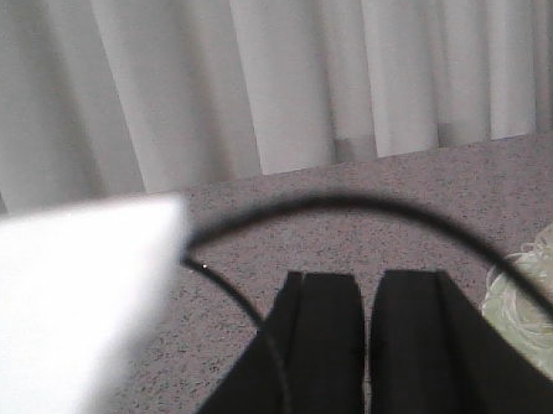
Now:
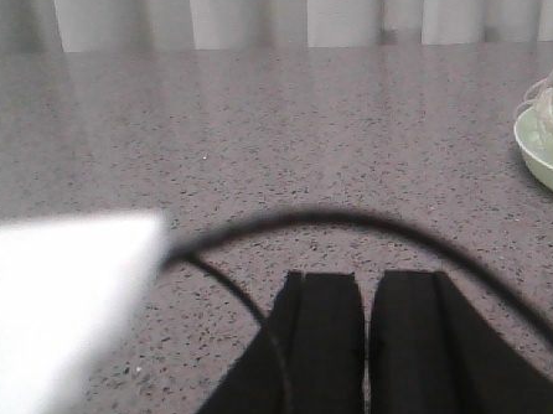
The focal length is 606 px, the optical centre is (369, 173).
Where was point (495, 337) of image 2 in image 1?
on the gripper
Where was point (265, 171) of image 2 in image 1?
hidden
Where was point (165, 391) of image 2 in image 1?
out of view
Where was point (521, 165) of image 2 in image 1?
hidden
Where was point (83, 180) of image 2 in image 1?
out of view
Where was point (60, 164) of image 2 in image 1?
hidden
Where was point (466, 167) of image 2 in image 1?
hidden
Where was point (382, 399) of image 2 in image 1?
on the gripper
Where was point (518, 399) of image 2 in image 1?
on the gripper
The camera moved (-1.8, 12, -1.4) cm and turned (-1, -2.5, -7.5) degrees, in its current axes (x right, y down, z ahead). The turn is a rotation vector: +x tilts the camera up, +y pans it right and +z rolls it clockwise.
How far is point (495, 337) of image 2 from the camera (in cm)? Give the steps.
Match in image 1: it moves with the camera, so can't triangulate
Depth ≈ 8.9 cm
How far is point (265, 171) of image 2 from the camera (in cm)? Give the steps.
Match in image 1: hidden, so can't triangulate
Depth ≈ 38.6 cm
